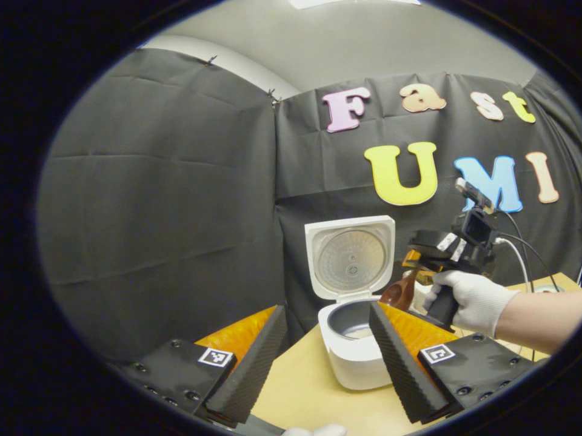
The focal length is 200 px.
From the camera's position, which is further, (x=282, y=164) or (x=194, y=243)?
(x=282, y=164)

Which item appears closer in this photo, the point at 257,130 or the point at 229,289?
the point at 229,289

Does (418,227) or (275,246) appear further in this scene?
(275,246)

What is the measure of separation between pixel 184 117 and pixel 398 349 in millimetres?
994

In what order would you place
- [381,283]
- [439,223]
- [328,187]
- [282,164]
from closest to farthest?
1. [381,283]
2. [439,223]
3. [328,187]
4. [282,164]

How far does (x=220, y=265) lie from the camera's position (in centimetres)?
78.8

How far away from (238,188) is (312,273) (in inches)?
24.10

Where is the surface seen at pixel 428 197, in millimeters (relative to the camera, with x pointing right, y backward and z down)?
(621, -718, -114)

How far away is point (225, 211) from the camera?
0.847 m

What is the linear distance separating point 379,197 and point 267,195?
596 mm

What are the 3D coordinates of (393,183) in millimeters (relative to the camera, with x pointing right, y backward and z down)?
(474, -805, -191)

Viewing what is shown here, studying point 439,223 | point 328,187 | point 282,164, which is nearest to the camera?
point 439,223

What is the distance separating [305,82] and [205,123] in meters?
2.421

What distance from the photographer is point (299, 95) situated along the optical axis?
3.656 feet

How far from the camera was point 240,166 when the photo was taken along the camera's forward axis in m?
0.935

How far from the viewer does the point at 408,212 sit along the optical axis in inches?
30.70

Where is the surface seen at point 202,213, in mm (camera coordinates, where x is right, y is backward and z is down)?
(-372, -753, -22)

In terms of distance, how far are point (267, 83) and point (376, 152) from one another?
2.077 meters

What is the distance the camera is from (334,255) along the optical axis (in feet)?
1.719

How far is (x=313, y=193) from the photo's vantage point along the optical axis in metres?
1.021

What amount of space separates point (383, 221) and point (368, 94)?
952mm

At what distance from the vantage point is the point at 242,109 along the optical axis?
0.948m

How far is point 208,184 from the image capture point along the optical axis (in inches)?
30.78
